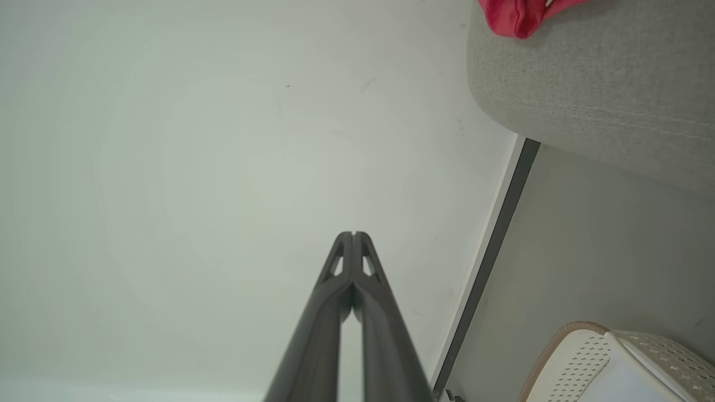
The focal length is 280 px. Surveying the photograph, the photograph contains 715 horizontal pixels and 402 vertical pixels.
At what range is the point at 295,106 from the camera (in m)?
0.575

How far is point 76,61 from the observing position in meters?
0.508

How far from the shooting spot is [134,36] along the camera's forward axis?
0.499m

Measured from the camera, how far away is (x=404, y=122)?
0.600 m

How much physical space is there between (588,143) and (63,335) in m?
1.325

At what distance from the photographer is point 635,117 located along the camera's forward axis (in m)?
0.155

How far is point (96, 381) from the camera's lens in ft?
3.002

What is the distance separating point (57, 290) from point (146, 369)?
0.370 metres

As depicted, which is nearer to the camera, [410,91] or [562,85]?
[562,85]

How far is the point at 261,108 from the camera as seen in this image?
574 millimetres

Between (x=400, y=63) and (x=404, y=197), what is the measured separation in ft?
0.961

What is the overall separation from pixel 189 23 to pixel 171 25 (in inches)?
1.41

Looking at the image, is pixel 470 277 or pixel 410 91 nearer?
pixel 410 91

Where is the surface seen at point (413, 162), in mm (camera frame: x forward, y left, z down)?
(640, -139, -144)

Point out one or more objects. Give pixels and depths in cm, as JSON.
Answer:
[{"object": "seat", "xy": [592, 89], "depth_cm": 17.5}]

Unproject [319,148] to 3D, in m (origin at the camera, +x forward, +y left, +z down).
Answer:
(0.616, 0.079, -0.169)

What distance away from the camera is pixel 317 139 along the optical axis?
0.607 meters

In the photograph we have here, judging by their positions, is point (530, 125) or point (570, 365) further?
point (570, 365)
